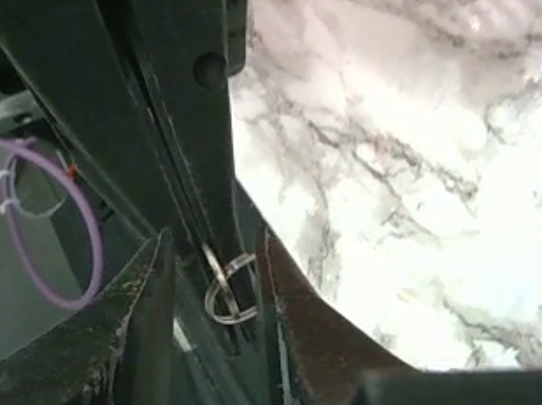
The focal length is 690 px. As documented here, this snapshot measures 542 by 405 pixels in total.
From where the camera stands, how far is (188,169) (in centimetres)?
15.9

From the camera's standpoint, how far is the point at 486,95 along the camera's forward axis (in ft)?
1.35

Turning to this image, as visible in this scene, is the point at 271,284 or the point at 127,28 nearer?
the point at 271,284

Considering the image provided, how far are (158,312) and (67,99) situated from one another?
5.0cm

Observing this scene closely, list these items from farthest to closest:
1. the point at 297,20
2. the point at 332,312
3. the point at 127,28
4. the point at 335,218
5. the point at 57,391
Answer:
the point at 297,20
the point at 335,218
the point at 127,28
the point at 332,312
the point at 57,391

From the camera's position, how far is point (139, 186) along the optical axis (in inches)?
6.21

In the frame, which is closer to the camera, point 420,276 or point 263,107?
point 420,276

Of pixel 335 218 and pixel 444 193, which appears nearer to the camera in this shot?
pixel 444 193

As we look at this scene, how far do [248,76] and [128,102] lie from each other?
14.64 inches

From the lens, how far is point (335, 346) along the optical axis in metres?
0.09

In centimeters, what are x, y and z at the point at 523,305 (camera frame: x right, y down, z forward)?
(13.5, 5.5, 37.9)

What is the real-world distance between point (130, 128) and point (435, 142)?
0.30 metres

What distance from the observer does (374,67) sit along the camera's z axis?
1.493 feet

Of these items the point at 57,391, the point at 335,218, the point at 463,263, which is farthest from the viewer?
the point at 335,218

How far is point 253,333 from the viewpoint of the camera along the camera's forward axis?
0.18m

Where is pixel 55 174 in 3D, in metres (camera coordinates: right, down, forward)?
(-0.185, -0.024, 0.583)

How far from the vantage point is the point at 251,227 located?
0.48 meters

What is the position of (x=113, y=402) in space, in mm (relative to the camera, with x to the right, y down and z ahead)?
(-19, 24, 83)

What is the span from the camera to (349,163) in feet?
1.48

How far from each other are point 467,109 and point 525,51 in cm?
4.7

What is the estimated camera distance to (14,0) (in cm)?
11.9

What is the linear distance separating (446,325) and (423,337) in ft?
0.05

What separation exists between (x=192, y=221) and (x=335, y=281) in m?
0.28
